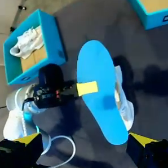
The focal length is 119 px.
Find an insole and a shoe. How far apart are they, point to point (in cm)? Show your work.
Insole: pixel (101, 91), depth ≈ 24.4 cm
Shoe: pixel (123, 107), depth ≈ 40.7 cm
Gap across the image ≈ 11.8 cm
Depth gap = 40.7 - 24.4 = 16.3 cm
Straight-line distance = sqrt(gap across the image^2 + depth gap^2) = sqrt(11.8^2 + 16.3^2) = 20.1 cm
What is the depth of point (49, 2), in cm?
148.2
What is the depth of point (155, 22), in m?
0.343
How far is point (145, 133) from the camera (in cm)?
46.8
